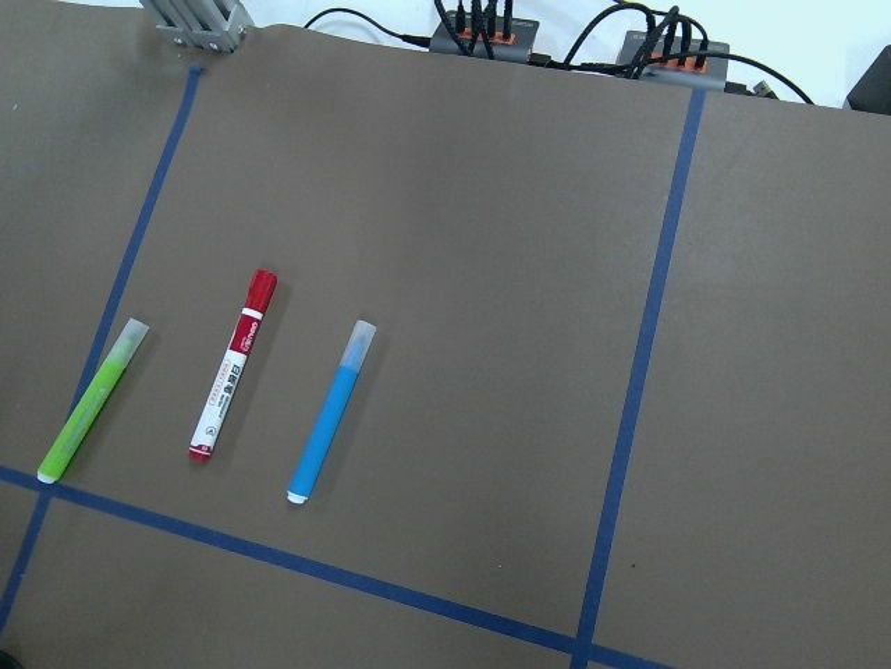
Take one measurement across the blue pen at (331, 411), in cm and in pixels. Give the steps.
Physical size ≈ 13.2 cm
Endpoints: (294, 502), (368, 324)
Apparent size = √((368 − 294)² + (502 − 324)²) = 193 px
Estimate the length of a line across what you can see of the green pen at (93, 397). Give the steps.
Physical size ≈ 13.2 cm
Endpoints: (44, 481), (139, 322)
Apparent size = √((139 − 44)² + (481 − 322)²) = 185 px
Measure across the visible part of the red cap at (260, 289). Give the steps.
Physical size ≈ 3.1 cm
Endpoints: (254, 310), (267, 271)
Apparent size = √((267 − 254)² + (310 − 271)²) = 41 px
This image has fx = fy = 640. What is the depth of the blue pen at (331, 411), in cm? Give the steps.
Depth = focal length × physical size ÷ apparent size = 640 × 13.2 ÷ 193 = 43.8 cm
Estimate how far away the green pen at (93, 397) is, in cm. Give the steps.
Depth = focal length × physical size ÷ apparent size = 640 × 13.2 ÷ 185 = 45.7 cm
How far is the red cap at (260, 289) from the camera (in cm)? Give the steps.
Depth = focal length × physical size ÷ apparent size = 640 × 3.1 ÷ 41 = 48.4 cm
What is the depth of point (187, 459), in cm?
46.5
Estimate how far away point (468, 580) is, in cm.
41.9
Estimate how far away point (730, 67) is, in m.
0.574
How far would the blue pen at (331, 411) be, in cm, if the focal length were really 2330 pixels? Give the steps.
Depth = focal length × physical size ÷ apparent size = 2330 × 13.2 ÷ 193 = 159.4 cm
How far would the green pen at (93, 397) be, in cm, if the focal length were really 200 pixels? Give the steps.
Depth = focal length × physical size ÷ apparent size = 200 × 13.2 ÷ 185 = 14.3 cm
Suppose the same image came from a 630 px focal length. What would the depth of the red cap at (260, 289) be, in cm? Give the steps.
Depth = focal length × physical size ÷ apparent size = 630 × 3.1 ÷ 41 = 47.6 cm
